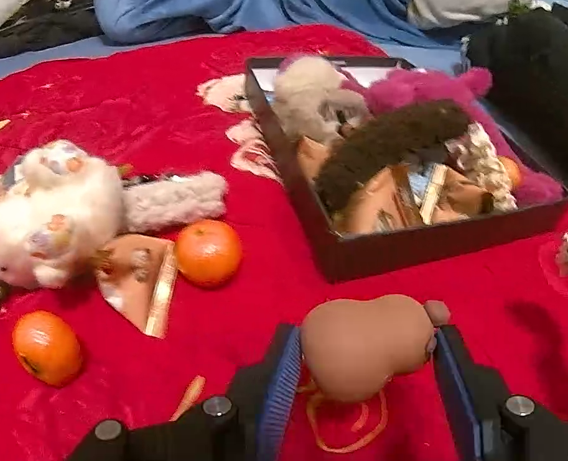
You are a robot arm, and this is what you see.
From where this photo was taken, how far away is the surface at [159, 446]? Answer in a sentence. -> The depth is 73 mm.
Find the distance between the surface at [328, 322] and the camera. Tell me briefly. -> About 113 mm from the camera.
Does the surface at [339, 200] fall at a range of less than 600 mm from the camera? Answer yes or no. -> Yes.
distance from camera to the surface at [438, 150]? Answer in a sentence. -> That's 258 mm.
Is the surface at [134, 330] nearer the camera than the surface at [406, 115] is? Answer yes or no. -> Yes.
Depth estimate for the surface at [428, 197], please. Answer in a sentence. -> The depth is 256 mm.
